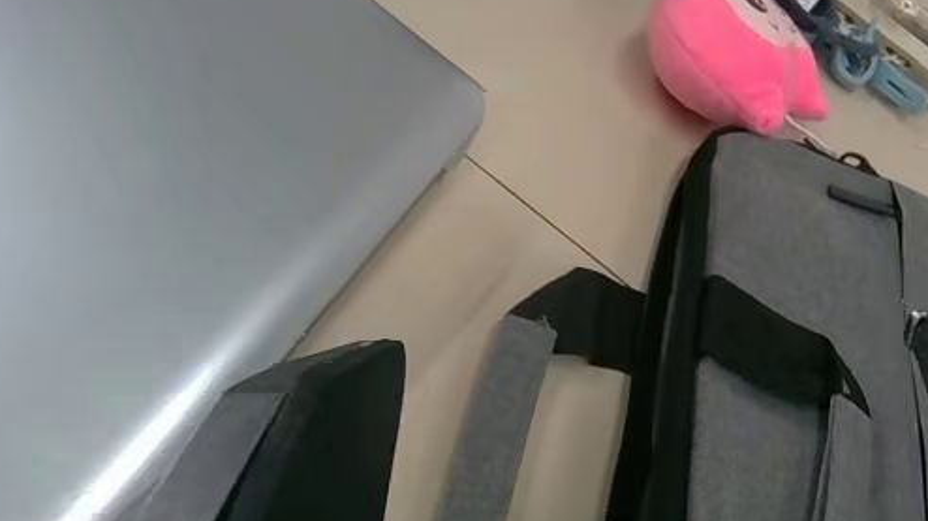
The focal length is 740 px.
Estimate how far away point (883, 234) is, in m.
0.307
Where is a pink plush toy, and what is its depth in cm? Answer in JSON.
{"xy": [733, 59], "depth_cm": 32.3}
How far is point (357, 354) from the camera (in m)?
0.089
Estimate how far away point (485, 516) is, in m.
0.203
